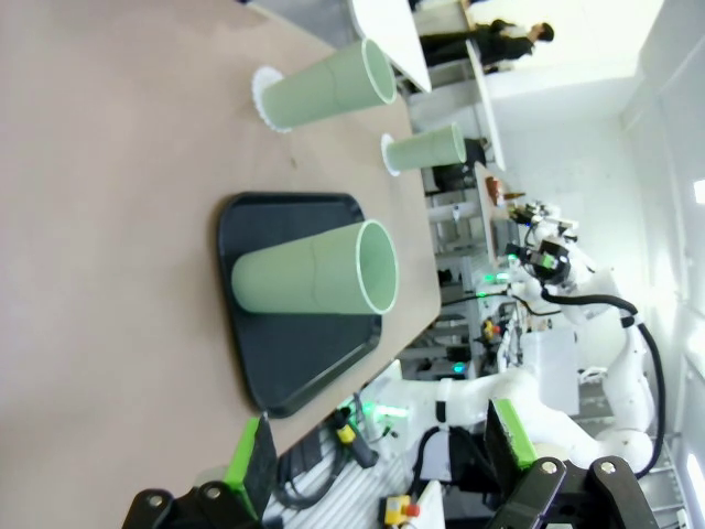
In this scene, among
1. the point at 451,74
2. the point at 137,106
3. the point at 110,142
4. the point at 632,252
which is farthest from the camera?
the point at 632,252

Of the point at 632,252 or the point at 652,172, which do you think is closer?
the point at 652,172

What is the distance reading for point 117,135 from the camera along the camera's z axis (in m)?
0.301

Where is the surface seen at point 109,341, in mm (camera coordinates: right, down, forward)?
(-198, 57, 282)

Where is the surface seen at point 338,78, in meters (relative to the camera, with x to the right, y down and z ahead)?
(-0.015, -0.219, 0.422)

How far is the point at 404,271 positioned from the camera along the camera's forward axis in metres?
0.853

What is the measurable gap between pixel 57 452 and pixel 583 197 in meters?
4.870

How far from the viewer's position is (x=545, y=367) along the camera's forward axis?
2.104 meters

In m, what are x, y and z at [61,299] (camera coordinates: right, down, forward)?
(-0.222, 0.022, 0.248)

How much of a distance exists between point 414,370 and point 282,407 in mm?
2383

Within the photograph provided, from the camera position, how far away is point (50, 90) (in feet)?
0.776

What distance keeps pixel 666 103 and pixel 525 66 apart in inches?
61.00

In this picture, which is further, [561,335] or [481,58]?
[481,58]

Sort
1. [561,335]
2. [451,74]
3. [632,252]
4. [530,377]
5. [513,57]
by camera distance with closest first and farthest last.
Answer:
[530,377] < [561,335] < [513,57] < [451,74] < [632,252]

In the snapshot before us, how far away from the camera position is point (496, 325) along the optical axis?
7.297ft

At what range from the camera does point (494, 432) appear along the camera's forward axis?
0.381ft

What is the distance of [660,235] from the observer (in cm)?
361.7

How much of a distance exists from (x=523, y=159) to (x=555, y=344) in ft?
9.029

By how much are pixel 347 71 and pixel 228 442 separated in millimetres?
423

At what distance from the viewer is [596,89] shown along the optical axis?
10.582ft

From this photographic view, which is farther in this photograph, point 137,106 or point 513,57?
point 513,57

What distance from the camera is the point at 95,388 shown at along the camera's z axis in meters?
0.263

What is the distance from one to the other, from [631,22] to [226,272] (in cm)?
457.9
